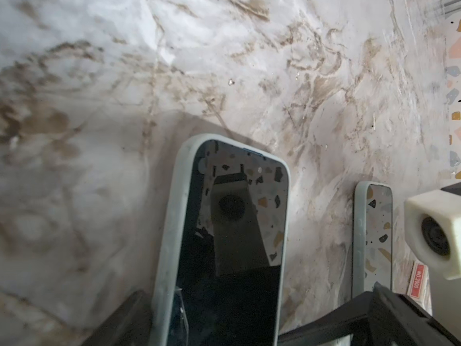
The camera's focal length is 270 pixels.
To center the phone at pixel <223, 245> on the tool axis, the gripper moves 1.6 cm to the left and 0.2 cm up.
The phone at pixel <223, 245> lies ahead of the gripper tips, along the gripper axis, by 2.4 cm.
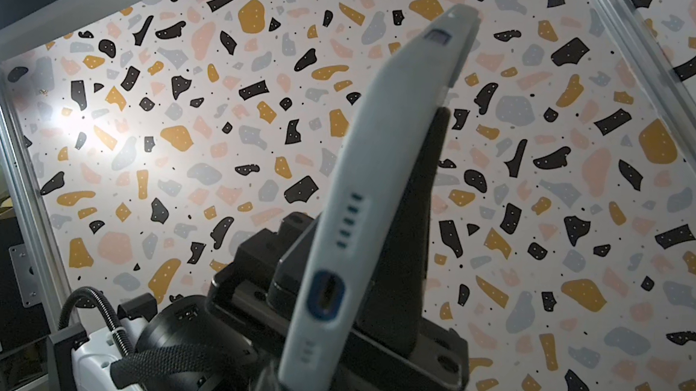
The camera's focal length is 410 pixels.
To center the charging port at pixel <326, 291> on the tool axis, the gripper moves 0.3 cm to the right and 3.7 cm up.
